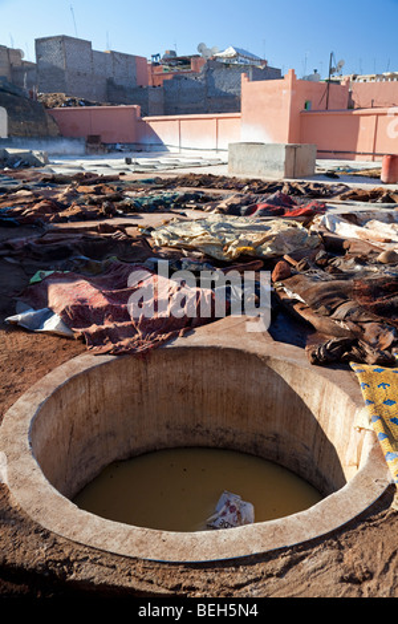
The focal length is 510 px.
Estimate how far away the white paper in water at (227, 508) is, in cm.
381.6
